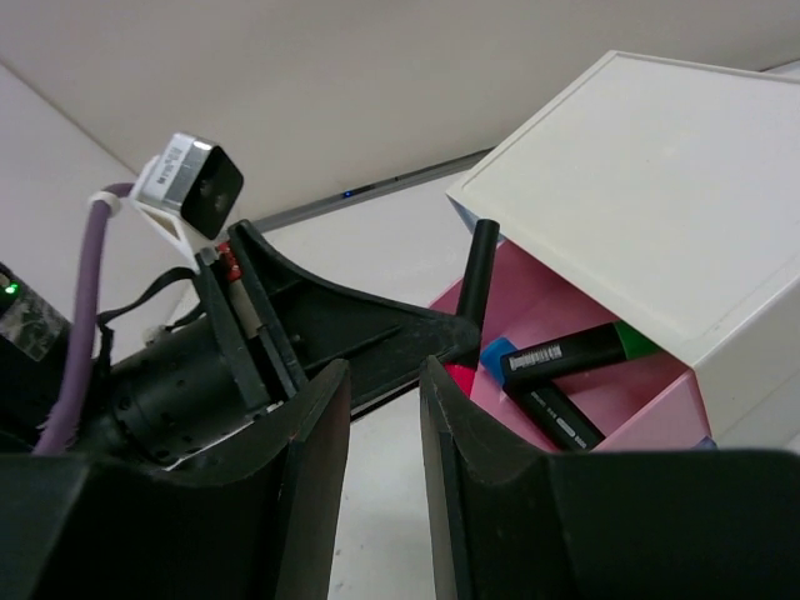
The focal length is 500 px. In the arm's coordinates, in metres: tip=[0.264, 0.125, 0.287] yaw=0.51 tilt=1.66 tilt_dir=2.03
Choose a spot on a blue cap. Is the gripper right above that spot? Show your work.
Blue cap: at (501, 346)
Going straight down, the gripper lands at: (516, 495)
Offset right in the picture: about -0.011 m
Offset up in the picture: about 0.131 m
Picture right, in the arm's axes = (cos(yaw), sin(yaw)) = (cos(0.51), sin(0.51)) = (0.873, 0.488)
Picture up, in the arm's axes = (-sin(yaw), cos(yaw)) = (-0.488, 0.873)
Move = offset right * picture right + offset up * picture up = -0.011 * (0.873, 0.488) + 0.131 * (-0.488, 0.873) = (-0.074, 0.109) m
New position = tip + move = (0.264, 0.125) + (-0.074, 0.109) = (0.190, 0.234) m
Length of the move = sqrt((-0.074)^2 + 0.109^2) = 0.132 m
Lined up (within 0.02 m)? 0.132 >= 0.02, so no
